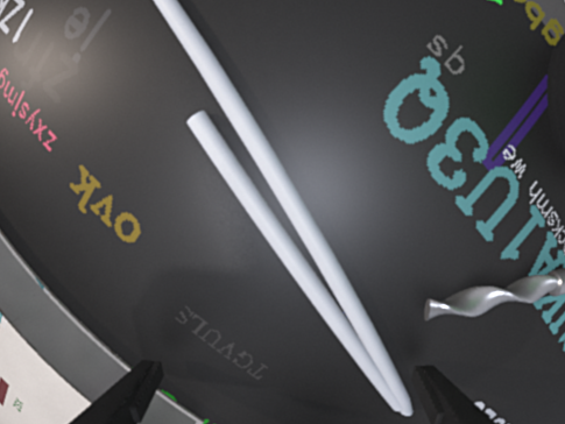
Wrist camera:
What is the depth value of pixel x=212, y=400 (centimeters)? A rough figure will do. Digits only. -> 9
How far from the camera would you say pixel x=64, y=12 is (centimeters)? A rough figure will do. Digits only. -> 6
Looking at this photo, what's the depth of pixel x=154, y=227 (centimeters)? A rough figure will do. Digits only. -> 8
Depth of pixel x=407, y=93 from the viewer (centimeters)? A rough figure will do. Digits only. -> 6
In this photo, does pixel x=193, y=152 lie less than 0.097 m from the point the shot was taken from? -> Yes
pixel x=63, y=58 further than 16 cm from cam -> No
